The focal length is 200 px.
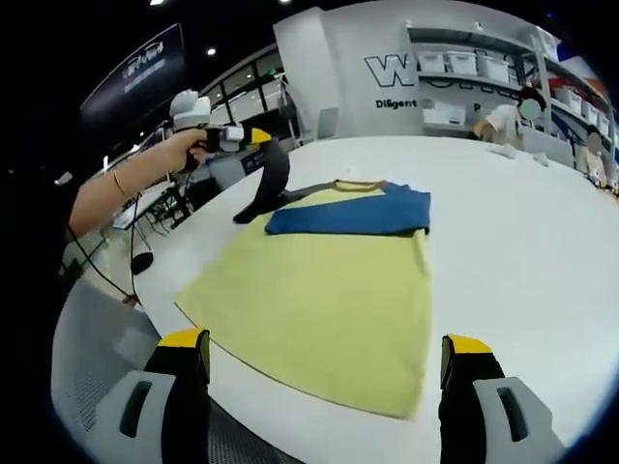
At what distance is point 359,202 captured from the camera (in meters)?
0.383

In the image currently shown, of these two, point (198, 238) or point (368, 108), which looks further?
point (368, 108)

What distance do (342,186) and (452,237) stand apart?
281 mm

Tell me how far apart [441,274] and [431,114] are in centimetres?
203.6

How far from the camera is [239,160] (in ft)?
6.570

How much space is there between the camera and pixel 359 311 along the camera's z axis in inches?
8.16

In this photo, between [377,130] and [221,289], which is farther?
[377,130]

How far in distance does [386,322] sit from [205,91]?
17.078ft

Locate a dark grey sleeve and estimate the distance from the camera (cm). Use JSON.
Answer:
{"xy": [271, 184], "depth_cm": 38.4}

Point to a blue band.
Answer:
(353, 211)

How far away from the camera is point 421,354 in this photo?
0.151m

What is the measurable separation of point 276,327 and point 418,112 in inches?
108.23

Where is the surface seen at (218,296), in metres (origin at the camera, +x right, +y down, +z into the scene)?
(-0.153, 0.080, 0.269)

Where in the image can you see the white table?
(522, 232)

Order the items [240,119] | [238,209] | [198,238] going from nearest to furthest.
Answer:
[198,238] → [238,209] → [240,119]

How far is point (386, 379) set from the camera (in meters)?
0.142

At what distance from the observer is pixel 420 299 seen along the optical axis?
0.199m

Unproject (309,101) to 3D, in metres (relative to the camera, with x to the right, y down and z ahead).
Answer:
(-0.139, -1.791, 2.138)

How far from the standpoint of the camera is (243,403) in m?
0.142

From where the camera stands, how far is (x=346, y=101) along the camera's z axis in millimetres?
2234
